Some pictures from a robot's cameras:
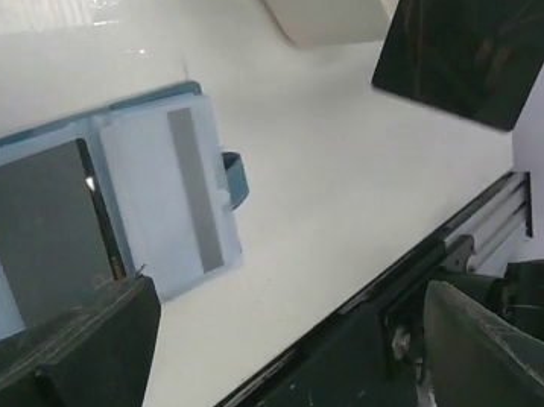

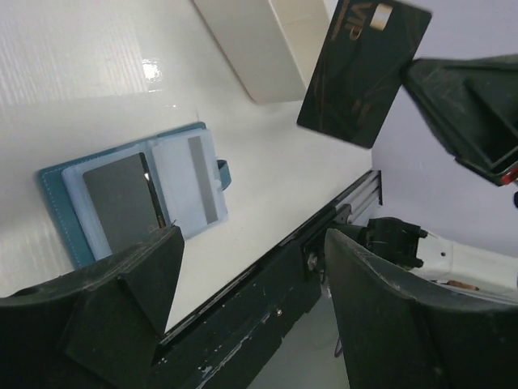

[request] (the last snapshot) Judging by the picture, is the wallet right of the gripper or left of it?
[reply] left
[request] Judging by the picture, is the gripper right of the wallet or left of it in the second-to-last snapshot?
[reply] right
